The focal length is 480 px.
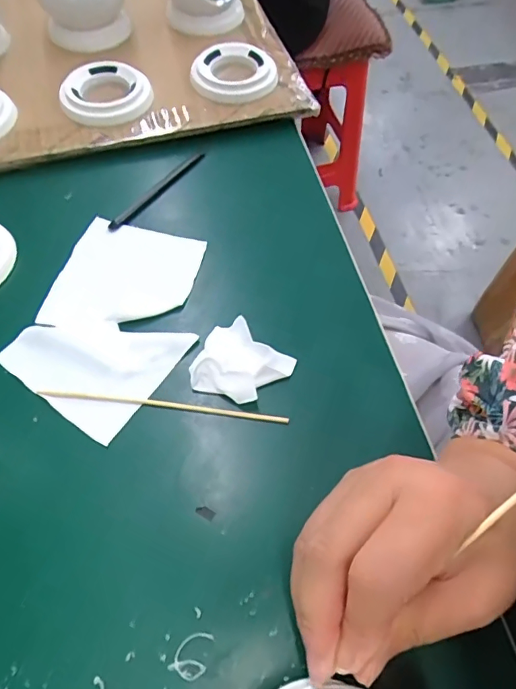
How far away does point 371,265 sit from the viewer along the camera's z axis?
1.272m

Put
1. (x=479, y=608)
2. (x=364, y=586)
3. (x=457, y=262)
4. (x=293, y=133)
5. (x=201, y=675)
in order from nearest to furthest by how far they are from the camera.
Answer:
(x=364, y=586), (x=479, y=608), (x=201, y=675), (x=293, y=133), (x=457, y=262)

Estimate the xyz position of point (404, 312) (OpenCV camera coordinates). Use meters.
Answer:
(0.175, -0.038, 0.573)

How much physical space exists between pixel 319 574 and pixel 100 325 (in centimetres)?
19.9

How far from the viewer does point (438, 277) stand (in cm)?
127.6

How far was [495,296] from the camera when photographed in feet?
3.525

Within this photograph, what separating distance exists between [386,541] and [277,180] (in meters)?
0.332

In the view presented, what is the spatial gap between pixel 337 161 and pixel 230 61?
0.896 meters

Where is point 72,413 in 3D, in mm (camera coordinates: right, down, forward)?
(-107, 40, 276)

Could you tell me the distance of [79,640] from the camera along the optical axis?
222 millimetres

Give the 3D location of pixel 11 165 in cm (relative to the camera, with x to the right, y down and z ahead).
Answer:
(-18.7, -13.6, 36.5)

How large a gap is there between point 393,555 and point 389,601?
0.014m

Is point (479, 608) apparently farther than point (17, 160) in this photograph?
No

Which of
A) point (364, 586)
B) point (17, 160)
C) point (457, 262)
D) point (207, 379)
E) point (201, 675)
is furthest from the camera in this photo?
point (457, 262)

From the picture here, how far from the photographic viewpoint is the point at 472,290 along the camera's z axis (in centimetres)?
125.3

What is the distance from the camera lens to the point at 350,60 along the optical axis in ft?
3.440

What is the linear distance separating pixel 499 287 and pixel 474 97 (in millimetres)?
1020

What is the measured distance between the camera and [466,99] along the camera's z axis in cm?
168.1

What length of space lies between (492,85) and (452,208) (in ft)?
2.322

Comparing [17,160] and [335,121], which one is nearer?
[17,160]

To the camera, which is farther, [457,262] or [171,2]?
[457,262]

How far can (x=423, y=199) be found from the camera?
1.397m

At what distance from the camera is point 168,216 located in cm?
42.8
